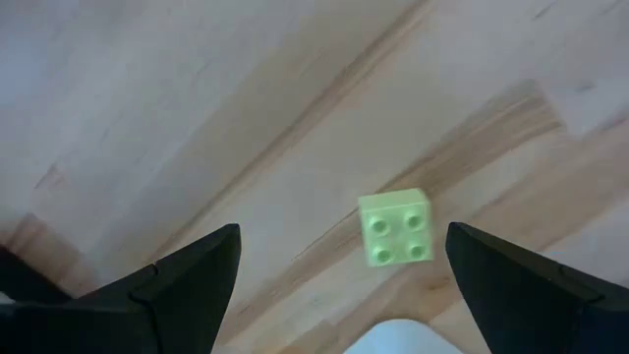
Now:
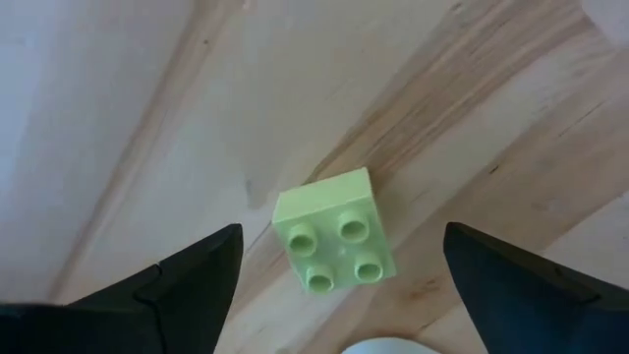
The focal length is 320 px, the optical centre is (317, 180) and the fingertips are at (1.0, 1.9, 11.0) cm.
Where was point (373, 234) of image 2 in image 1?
[425, 227]
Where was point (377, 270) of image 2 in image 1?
[421, 253]
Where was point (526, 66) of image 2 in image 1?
[521, 143]
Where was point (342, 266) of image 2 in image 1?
[398, 248]
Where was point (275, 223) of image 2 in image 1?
[364, 212]
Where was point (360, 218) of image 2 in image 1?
[420, 215]
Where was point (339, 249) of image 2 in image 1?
[399, 234]
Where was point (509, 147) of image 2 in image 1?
[509, 189]
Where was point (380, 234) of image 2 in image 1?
[428, 228]
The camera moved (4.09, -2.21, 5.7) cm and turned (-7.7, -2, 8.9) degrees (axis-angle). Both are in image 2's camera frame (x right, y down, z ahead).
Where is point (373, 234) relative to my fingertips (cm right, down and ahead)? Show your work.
Same point in image 1: (425, 227)
Lens distortion: small
Corrected for the turn = (425, 227) rotated by (7.7, 2, -8.9) degrees = (439, 166)
Disparity in y = 166 − 234 = -68 px
Pixels from centre = 166 − 180 = -14 px
Depth = (focal length × move down − pixels from centre × move ahead) / disparity = (320 × (-2.21) − (-14) × 5.7) / (-68) = (-707.2 − (-79.8)) / (-68) = -627.4 / (-68) = 9.2 cm
Right of the camera = (x − centre x) × depth / focal length = (373 − 317) × 9.2 / 320 = 1.6 cm
Down from the camera = (y − centre y) × depth / focal length = (234 − 180) × 9.2 / 320 = 1.6 cm
From the fingertips = (right, down, depth) − fingertips = (1.6, 1.6, 9.2) − (1.0, 1.9, 11.0) = (0.6, -0.3, -1.8) cm
Between the fingers? yes
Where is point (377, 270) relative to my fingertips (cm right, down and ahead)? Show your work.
Same point in image 1: (421, 253)
Lens distortion: small
Corrected for the turn = (421, 253) rotated by (7.7, 2, -8.9) degrees = (438, 192)
Disparity in y = 192 − 270 = -78 px
Pixels from centre = 192 − 180 = 12 px
Depth = (focal length × move down − pixels from centre × move ahead) / disparity = (320 × (-2.21) − 12 × 5.7) / (-78) = (-707.2 − 68.4) / (-78) = -775.6 / (-78) = 9.9 cm
Right of the camera = (x − centre x) × depth / focal length = (377 − 317) × 9.9 / 320 = 1.9 cm
Down from the camera = (y − centre y) × depth / focal length = (270 − 180) × 9.9 / 320 = 2.8 cm
From the fingertips = (right, down, depth) − fingertips = (1.9, 2.8, 9.9) − (1.0, 1.9, 11.0) = (0.9, 0.9, -1.1) cm
Between the fingers? yes
